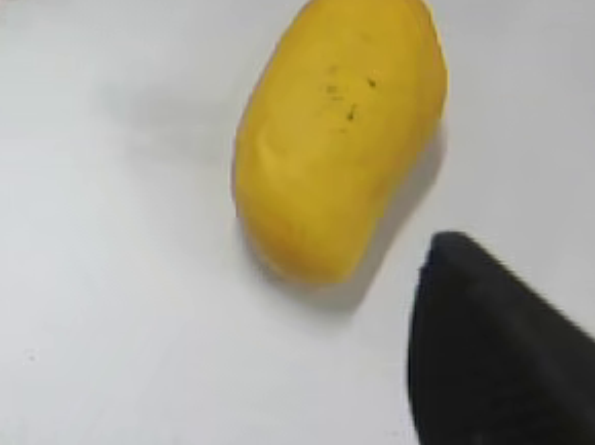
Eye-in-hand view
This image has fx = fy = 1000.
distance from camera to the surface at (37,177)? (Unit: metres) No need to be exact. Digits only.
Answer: 0.33
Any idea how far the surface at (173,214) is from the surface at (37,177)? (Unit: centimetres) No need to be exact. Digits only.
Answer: 5
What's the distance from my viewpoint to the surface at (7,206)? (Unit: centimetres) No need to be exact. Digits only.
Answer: 33
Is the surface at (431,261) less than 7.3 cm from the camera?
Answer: No.
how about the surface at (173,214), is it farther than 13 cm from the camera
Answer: Yes.
